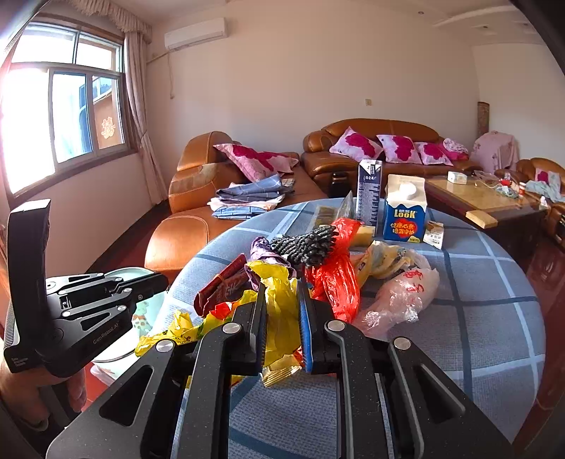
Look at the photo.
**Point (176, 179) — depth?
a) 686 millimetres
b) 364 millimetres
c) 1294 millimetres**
c)

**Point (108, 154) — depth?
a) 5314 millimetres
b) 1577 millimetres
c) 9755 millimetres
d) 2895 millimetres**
b)

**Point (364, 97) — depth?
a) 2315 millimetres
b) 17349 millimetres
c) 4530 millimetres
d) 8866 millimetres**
a)

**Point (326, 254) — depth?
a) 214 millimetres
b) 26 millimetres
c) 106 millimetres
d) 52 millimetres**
a)

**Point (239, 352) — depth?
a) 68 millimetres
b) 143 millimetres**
a)

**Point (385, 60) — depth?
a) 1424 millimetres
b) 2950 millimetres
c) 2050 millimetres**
c)

